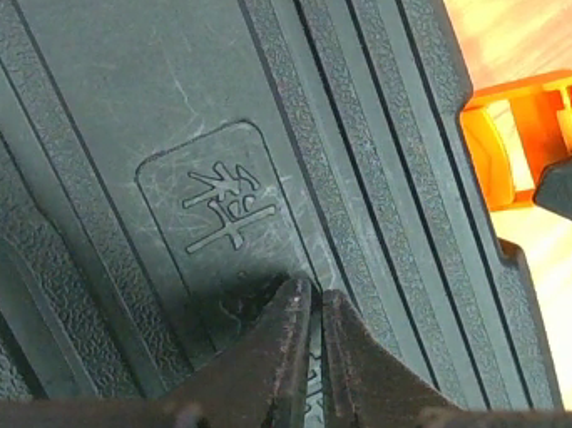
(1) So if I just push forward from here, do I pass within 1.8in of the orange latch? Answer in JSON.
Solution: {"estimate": false}
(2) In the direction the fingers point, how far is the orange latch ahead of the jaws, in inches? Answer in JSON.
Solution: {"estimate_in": 2.1}
